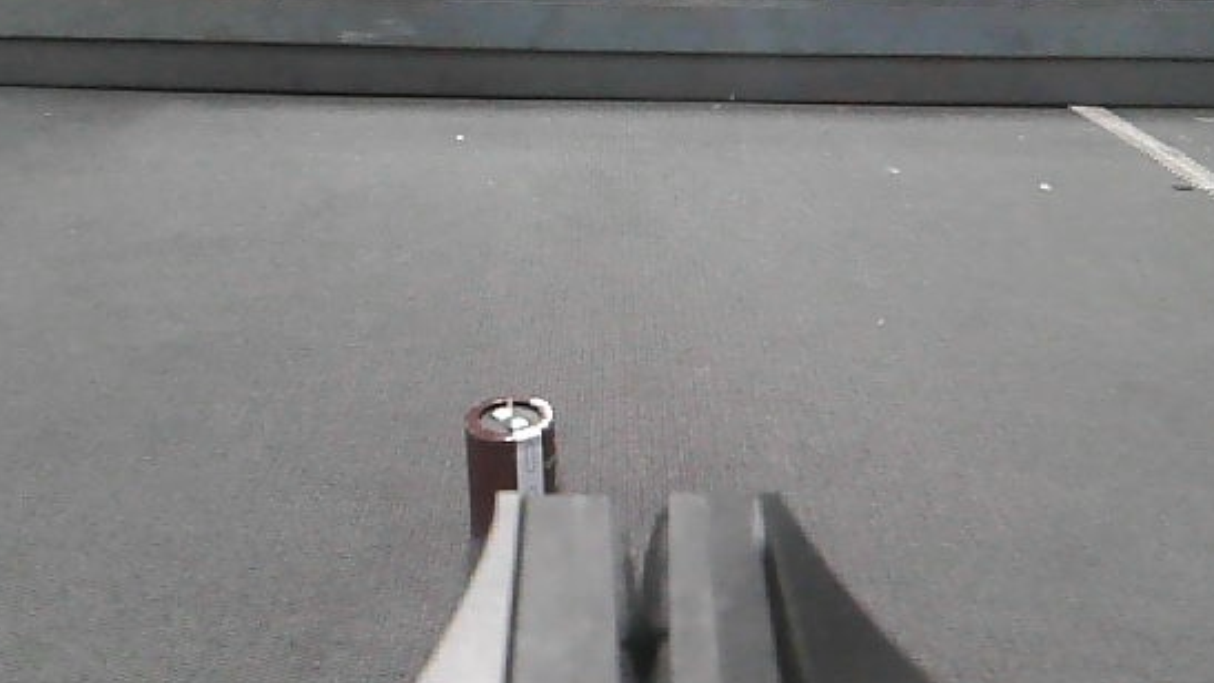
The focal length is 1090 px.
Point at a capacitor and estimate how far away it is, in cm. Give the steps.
Position in the image: (509, 462)
Edges: (466, 470), (555, 465)
Apparent size = sqrt((555 - 466)^2 + (470 - 465)^2) = 89 px
True size: about 2.9 cm
Depth = focal length * true size / apparent size = 1090 * 2.9 / 89 = 35.5 cm
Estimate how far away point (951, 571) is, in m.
0.355
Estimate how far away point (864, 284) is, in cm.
56.1
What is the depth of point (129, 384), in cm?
45.9
